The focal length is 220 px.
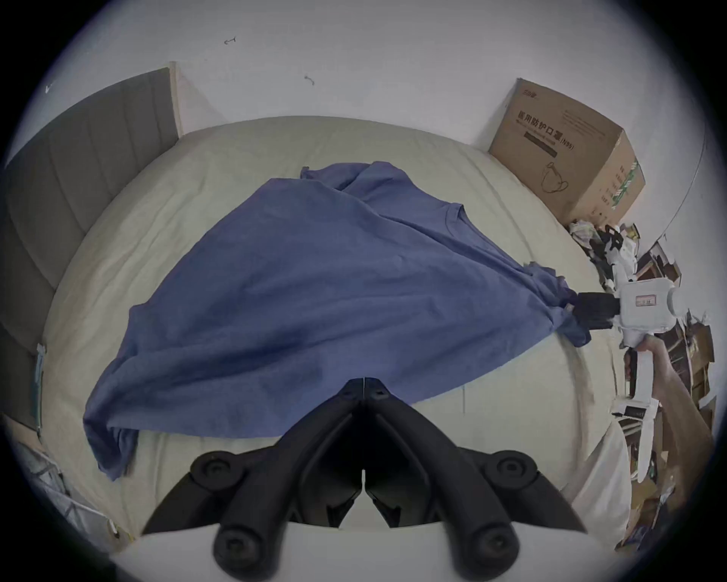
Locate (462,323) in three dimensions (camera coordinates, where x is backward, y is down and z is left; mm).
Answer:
(-210, 33, -104)

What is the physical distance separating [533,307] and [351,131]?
685 millimetres

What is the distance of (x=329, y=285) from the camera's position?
204mm

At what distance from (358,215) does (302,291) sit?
0.123m

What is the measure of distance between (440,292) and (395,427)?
17.7 centimetres

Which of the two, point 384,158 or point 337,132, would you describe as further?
point 337,132

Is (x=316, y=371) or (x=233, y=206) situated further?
(x=233, y=206)

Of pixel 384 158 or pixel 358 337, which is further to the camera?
pixel 384 158

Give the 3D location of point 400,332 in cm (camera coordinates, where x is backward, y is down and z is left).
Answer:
(-19.0, 3.6, -3.3)

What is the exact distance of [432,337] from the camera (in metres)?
0.196

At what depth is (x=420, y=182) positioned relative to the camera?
403mm

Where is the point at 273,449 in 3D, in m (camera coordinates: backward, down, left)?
(-0.053, 0.051, 0.029)

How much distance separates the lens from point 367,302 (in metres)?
0.197

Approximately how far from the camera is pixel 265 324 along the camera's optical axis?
0.176m

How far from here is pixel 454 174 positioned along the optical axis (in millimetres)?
483

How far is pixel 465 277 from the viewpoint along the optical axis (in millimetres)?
239

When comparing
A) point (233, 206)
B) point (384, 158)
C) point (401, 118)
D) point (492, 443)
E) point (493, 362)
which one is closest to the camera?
point (492, 443)

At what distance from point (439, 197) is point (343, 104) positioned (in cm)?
67.3

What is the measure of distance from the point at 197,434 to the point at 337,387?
5.18 inches

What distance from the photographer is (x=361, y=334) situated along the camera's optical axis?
0.185 m

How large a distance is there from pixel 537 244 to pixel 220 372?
59.6 cm

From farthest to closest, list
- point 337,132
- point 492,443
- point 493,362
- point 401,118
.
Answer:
point 401,118, point 337,132, point 493,362, point 492,443

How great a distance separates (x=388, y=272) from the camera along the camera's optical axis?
0.216m
